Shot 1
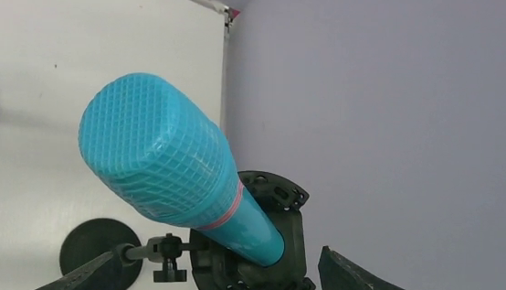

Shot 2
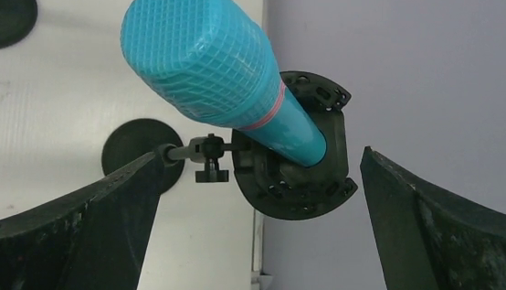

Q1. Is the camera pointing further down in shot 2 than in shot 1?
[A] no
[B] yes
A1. B

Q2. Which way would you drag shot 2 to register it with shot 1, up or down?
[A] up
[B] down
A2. B

